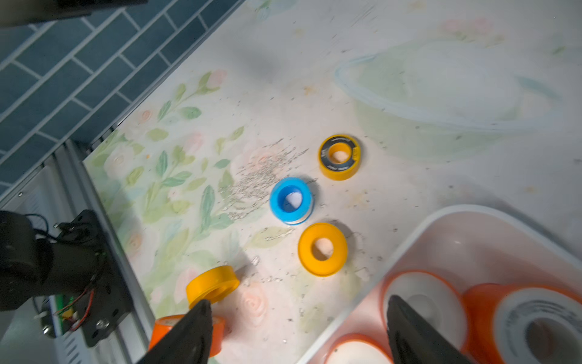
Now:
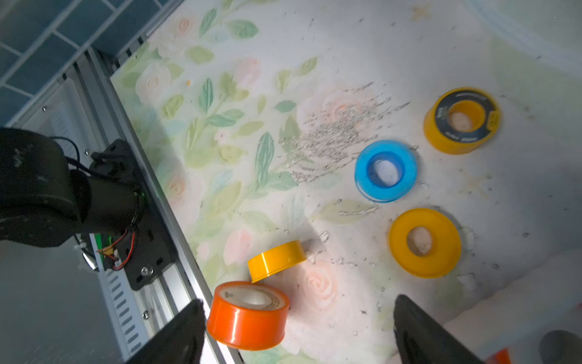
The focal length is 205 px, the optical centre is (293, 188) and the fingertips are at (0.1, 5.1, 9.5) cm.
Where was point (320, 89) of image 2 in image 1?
[247, 148]
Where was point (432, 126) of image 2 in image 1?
[320, 163]
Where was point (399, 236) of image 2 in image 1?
[305, 247]
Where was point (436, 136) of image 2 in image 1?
[324, 169]
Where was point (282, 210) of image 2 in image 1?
[222, 245]
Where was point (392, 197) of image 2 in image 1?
[300, 218]
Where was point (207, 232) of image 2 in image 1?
[160, 277]
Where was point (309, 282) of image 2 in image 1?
[246, 303]
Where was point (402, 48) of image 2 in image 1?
[300, 113]
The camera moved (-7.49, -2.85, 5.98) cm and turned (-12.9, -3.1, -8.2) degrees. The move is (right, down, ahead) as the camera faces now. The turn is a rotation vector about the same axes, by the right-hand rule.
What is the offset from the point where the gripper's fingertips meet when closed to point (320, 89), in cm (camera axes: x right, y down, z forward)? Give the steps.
In image 1: (247, 148)
Lens distortion: small
With the camera's turn undone = (247, 148) rotated by (12.9, 3.1, 8.2) degrees = (265, 92)
Shift in x = 265 - 320 = -55 px
Pixels from centre = 265 - 293 = -28 px
Depth = (focal length · move right - pixels from centre · move ahead) / shift = (205 · (-7.49) - (-28) · 5.98) / (-55) = (-1535.45 - (-167.44)) / (-55) = -1368.01 / (-55) = 24.9 cm
Right of the camera ≈ 3.2 cm
Down from the camera ≈ -11.3 cm
Offset = (right, down, depth) - fingertips = (3.2, -11.3, 24.9) - (0.1, 5.1, 9.5) = (3.1, -16.4, 15.4) cm
Would the fingertips close on that exact spot? no
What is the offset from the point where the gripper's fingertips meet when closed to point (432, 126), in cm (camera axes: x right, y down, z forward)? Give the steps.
In image 1: (320, 163)
Lens distortion: small
With the camera's turn undone = (320, 163) rotated by (12.9, 3.1, 8.2) degrees = (340, 119)
Shift in x = 340 - 432 = -92 px
Pixels from centre = 340 - 293 = 47 px
Depth = (focal length · move right - pixels from centre · move ahead) / shift = (205 · (-7.49) - 47 · 5.98) / (-92) = (-1535.45 - 281.06) / (-92) = -1816.51 / (-92) = 19.7 cm
Right of the camera ≈ 13.3 cm
Down from the camera ≈ -5.6 cm
Offset = (right, down, depth) - fingertips = (13.3, -5.6, 19.7) - (0.1, 5.1, 9.5) = (13.2, -10.7, 10.2) cm
Would the fingertips close on that exact spot? no
